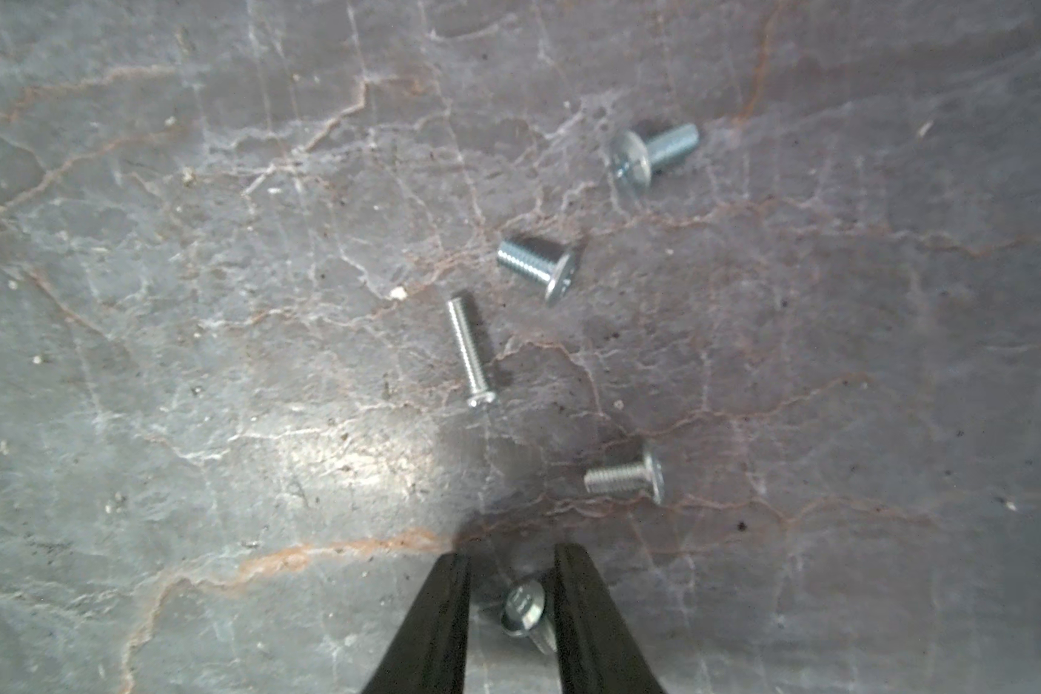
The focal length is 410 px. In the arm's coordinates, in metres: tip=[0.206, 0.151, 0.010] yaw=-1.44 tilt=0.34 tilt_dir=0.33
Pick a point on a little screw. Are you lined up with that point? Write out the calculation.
Little screw: at (550, 271)
Spot straight below the gripper: (515, 572)
Gap right in the image ≈ 0.007 m
Gap up in the image ≈ 0.068 m
Image right, in the arm's axes = (cos(yaw), sin(yaw)) = (cos(-1.44), sin(-1.44)) = (0.130, -0.991)
Image up, in the arm's axes = (-sin(yaw), cos(yaw)) = (0.991, 0.130)
Move = gap right × image right + gap up × image up = 0.007 × (0.130, -0.991) + 0.068 × (0.991, 0.130) = (0.068, 0.002) m
New position = tip + move = (0.206, 0.151) + (0.068, 0.002) = (0.274, 0.153) m
Length of the move = √(0.068² + 0.002²) = 0.068 m
Lined up (within 0.02 m)? 0.068 ≥ 0.02, so no
